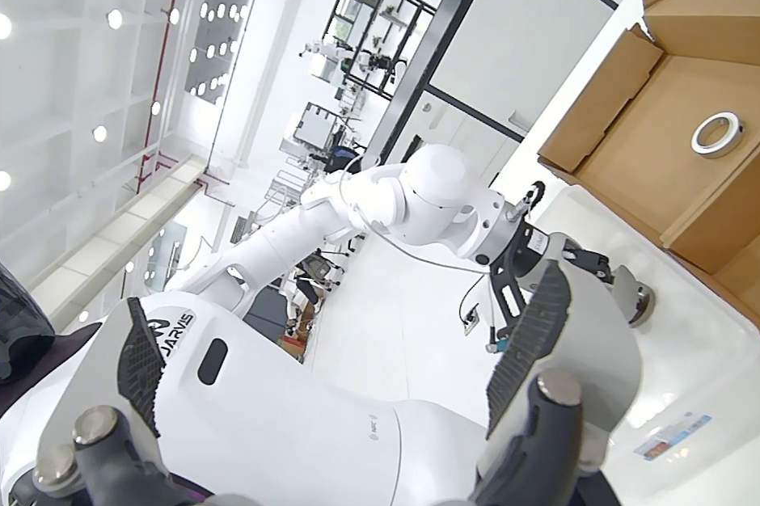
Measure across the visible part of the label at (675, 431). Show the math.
Real size ≈ 6.4 cm
Edges: (641, 455), (698, 416)
Size in pixels = sqrt((698 - 641)^2 + (455 - 416)^2) = 69 px
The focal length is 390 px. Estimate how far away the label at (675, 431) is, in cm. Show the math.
Distance from the camera = focal length * real size / size in pixels = 390 * 6.4 / 69 = 36.2 cm
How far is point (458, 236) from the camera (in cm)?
41.3
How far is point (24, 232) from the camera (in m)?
5.11
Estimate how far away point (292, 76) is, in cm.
627.5
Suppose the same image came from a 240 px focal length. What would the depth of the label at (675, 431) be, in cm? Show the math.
Distance from the camera = focal length * real size / size in pixels = 240 * 6.4 / 69 = 22.3 cm
